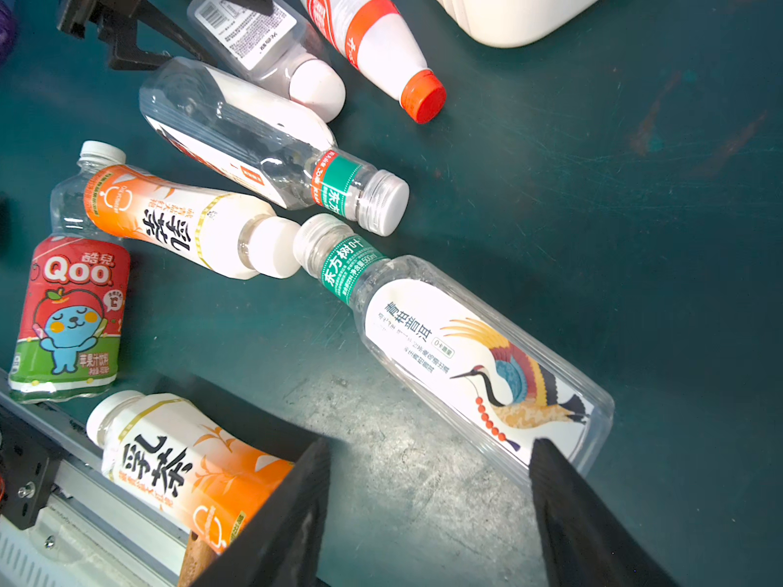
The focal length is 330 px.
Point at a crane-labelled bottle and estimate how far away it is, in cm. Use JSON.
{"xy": [505, 389], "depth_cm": 15.4}
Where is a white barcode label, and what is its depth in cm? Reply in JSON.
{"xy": [247, 32], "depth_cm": 26.0}
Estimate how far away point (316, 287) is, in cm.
26.4
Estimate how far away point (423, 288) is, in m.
0.178
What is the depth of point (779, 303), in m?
0.182
